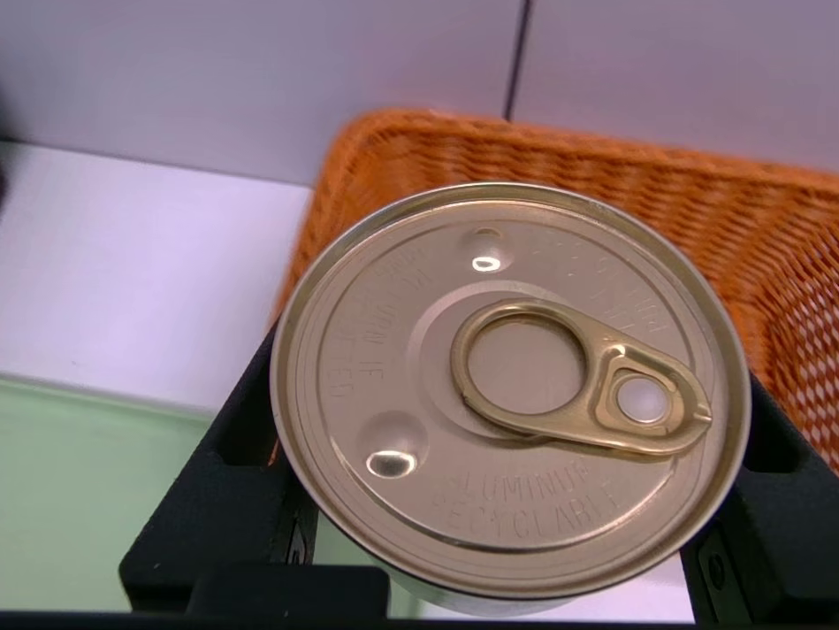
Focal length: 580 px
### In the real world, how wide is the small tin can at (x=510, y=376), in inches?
about 2.7 inches

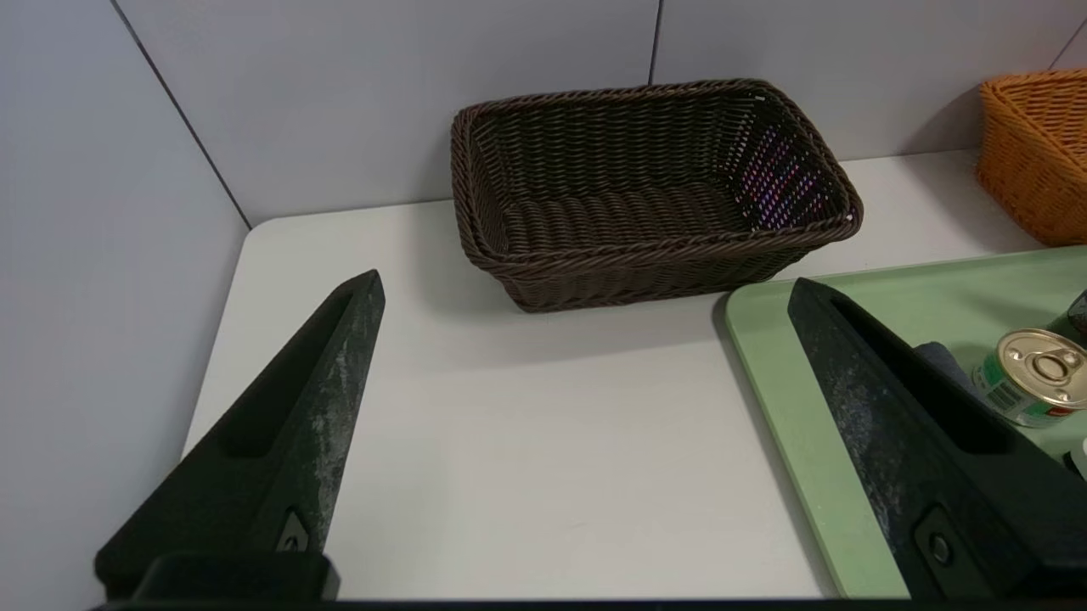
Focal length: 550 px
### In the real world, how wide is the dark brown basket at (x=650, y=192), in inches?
about 7.6 inches

